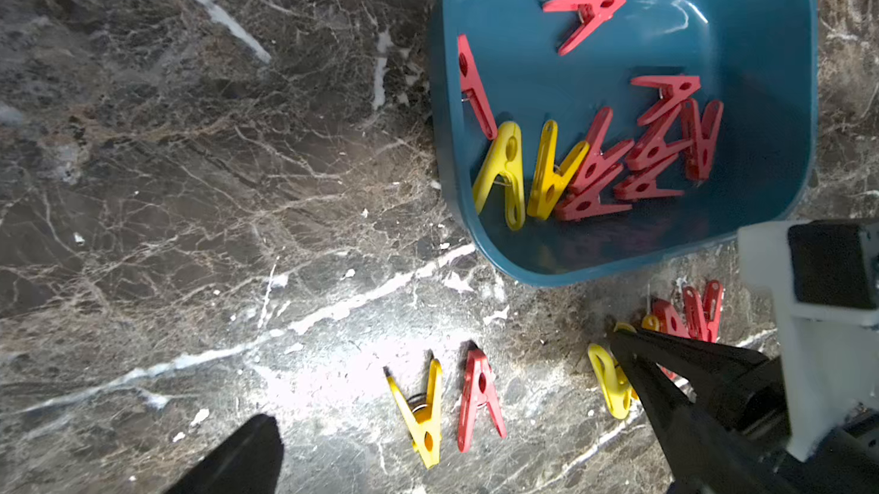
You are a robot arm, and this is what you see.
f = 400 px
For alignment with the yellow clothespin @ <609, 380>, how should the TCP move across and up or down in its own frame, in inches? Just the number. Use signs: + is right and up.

[3.7, -5.2]

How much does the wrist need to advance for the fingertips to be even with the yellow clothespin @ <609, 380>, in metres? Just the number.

0.126

